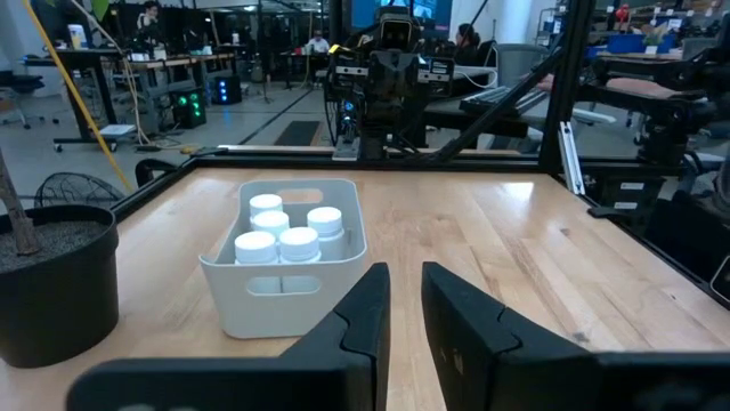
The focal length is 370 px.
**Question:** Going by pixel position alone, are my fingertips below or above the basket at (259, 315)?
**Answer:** Above.

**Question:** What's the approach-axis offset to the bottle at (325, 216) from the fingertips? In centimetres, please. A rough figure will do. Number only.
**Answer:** 25

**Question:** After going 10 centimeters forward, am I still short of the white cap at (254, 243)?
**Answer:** Yep.

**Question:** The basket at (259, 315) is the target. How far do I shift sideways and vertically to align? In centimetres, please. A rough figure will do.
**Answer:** 11 to the left, then 15 down

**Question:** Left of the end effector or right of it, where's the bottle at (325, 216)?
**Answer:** left

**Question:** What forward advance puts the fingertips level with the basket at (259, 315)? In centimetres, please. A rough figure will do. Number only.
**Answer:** 18

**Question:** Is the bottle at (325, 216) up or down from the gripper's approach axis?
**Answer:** down

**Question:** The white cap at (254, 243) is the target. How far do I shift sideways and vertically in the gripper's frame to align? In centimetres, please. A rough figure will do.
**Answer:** 12 to the left, then 9 down

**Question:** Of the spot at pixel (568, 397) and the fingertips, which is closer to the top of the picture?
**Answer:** The fingertips.

